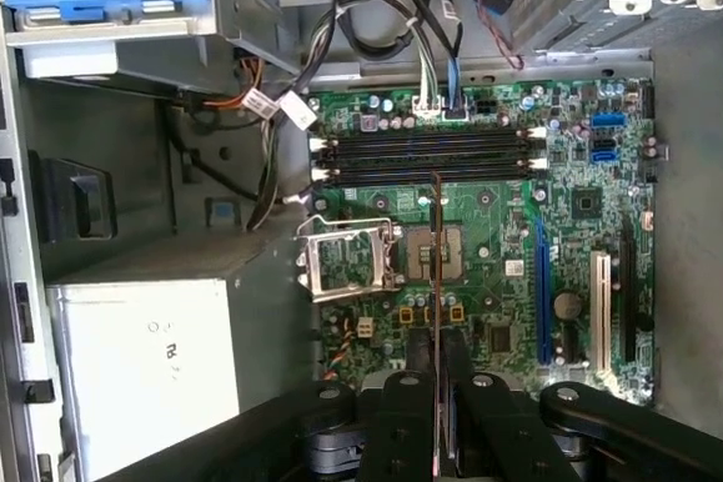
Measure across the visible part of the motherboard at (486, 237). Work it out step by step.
Actual size ≈ 23.1 cm
Endpoints: (328, 233), (652, 242)
Size in the image = √((652 - 328)² + (242 - 233)²) = 324 px
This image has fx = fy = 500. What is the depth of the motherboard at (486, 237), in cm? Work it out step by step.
Distance = focal length · actual size / size in the image = 500 · 23.1 / 324 = 35.6 cm
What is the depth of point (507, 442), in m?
0.088
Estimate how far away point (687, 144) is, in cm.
30.9
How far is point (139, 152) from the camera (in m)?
0.325
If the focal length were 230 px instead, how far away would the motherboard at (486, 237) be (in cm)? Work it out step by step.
Distance = focal length · actual size / size in the image = 230 · 23.1 / 324 = 16.4 cm
